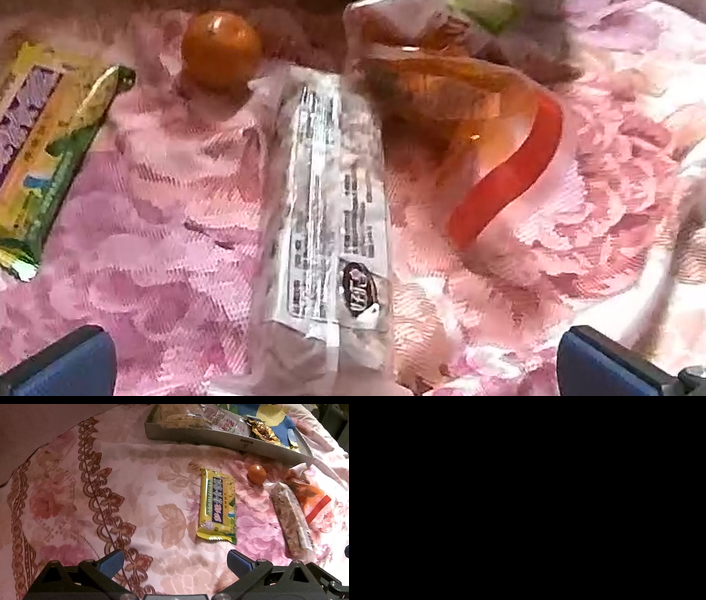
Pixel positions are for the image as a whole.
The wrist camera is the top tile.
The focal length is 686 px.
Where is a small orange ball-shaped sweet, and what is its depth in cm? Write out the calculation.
Position in the image: (221, 50)
Edge pixels: (221, 11), (221, 92)
Size in pixels = 92 - 11 = 81 px
Actual size: about 3.5 cm
Distance = focal length * actual size / size in pixels = 686 * 3.5 / 81 = 29.6 cm
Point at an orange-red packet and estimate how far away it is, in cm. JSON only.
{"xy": [466, 114], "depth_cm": 24.6}
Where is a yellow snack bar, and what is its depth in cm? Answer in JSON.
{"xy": [22, 151], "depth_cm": 25.3}
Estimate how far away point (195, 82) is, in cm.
28.9
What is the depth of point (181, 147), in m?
0.267
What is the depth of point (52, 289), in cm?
22.3
